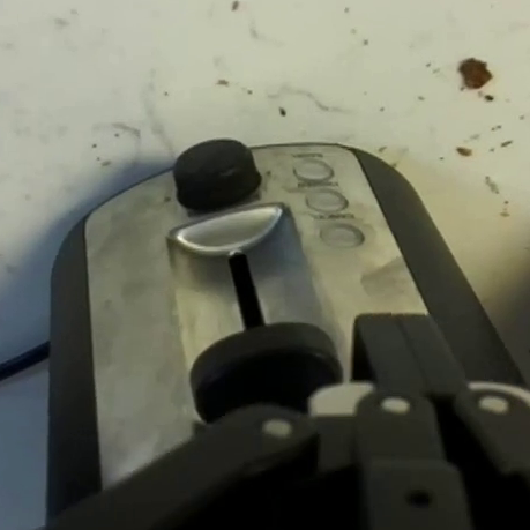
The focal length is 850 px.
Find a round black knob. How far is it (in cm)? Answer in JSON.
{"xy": [215, 172], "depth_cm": 27.7}
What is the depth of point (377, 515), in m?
0.095
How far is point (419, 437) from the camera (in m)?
0.121
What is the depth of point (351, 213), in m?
0.272
